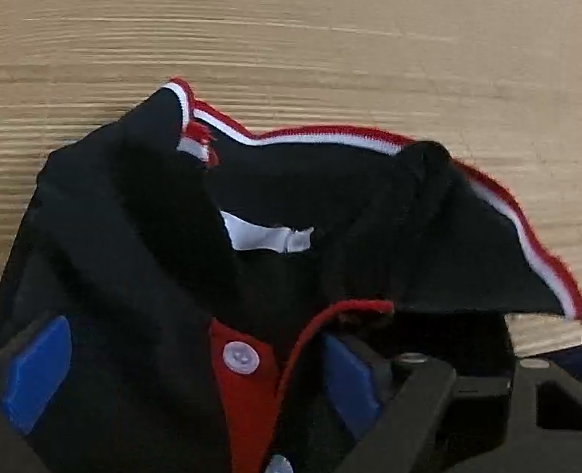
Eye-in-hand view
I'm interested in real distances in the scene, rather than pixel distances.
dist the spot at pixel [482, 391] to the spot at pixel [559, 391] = 1.4 cm.
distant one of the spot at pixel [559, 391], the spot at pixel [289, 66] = The spot at pixel [289, 66].
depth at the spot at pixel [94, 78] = 31.7 cm.
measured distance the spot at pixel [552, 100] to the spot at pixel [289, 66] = 23.6 cm.
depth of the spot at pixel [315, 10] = 41.9 cm.
